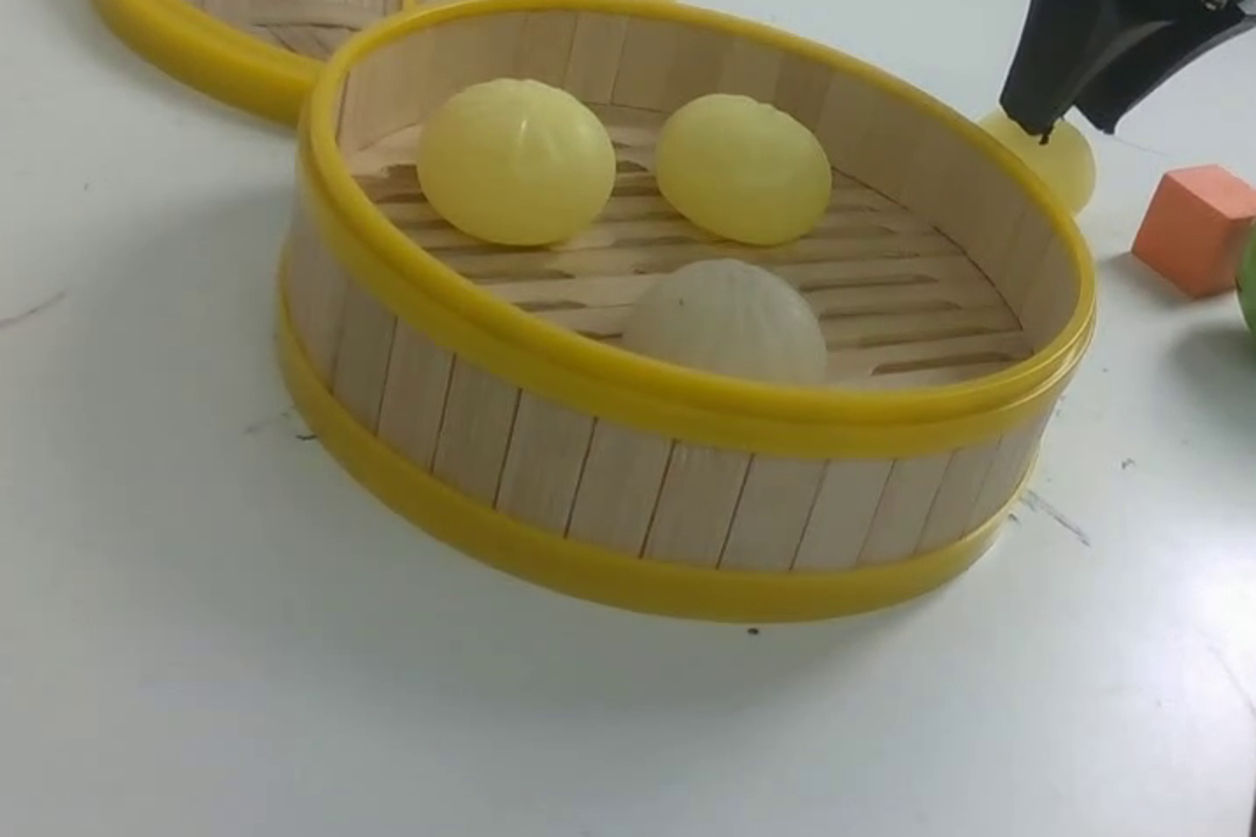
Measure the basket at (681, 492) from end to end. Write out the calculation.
Real size: about 19.7 cm
Edges: (293, 219), (1053, 402)
Apparent size = sqrt((1053 - 293)^2 + (402 - 219)^2) = 782 px
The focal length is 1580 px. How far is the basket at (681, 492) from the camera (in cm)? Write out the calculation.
Depth = focal length * real size / apparent size = 1580 * 19.7 / 782 = 39.8 cm
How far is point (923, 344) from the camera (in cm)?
46.5
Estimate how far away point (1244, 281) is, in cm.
55.9
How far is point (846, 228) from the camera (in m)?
0.512
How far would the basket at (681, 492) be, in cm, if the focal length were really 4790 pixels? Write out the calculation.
Depth = focal length * real size / apparent size = 4790 * 19.7 / 782 = 120.7 cm
